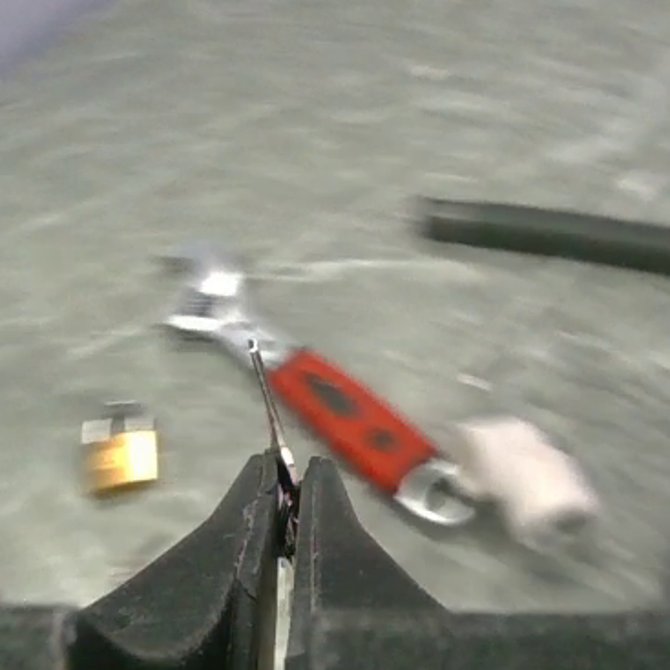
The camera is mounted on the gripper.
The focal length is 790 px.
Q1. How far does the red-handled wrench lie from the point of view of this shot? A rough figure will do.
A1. Roughly 39 centimeters.

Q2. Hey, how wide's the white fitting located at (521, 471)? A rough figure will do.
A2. Roughly 4 centimeters.

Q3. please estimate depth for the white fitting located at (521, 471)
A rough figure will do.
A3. Roughly 35 centimeters.

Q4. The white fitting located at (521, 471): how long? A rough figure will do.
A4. Roughly 8 centimeters.

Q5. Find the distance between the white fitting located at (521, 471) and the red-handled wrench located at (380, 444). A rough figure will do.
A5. Roughly 7 centimeters.

